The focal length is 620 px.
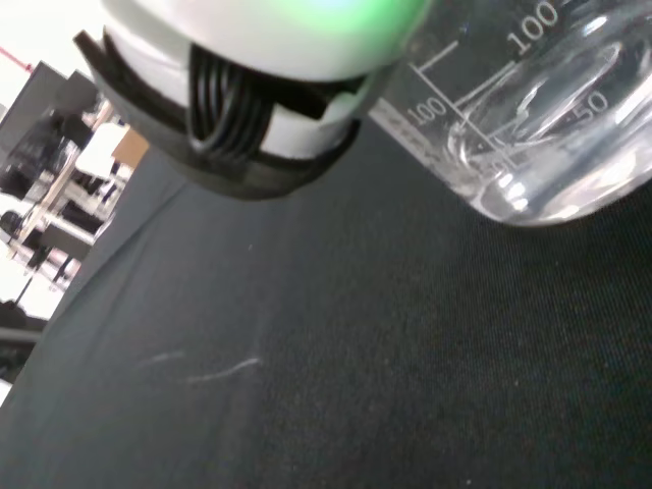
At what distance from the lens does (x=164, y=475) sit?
0.218 meters

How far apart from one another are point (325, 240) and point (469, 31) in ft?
0.382

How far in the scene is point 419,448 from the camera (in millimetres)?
127

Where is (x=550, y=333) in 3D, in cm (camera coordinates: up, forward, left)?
(-1.6, 11.7, -4.1)

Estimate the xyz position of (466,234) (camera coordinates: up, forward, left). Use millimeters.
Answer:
(3, 155, -34)

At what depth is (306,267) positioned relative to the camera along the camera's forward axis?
0.728ft

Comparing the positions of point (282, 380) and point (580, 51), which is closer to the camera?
point (580, 51)

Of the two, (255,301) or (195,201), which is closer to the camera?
(255,301)

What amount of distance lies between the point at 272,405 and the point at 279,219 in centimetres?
10.7

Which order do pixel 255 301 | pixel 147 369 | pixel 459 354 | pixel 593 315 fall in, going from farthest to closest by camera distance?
1. pixel 147 369
2. pixel 255 301
3. pixel 459 354
4. pixel 593 315

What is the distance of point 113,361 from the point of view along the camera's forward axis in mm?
361

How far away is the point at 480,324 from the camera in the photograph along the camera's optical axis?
0.437 ft

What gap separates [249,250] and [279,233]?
0.026 meters

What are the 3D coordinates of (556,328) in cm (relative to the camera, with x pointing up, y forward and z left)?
(-1.5, 11.6, -4.2)

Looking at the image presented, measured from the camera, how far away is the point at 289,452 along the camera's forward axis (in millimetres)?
163

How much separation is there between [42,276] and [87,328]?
13.312 ft

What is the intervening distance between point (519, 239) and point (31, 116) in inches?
167.83

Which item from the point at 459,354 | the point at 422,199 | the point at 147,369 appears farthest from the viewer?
the point at 147,369

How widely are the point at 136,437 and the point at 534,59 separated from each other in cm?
21.9

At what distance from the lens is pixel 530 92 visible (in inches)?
4.73

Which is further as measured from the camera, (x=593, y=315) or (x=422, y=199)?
(x=422, y=199)

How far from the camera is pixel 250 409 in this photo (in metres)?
0.195

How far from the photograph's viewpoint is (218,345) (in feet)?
0.806
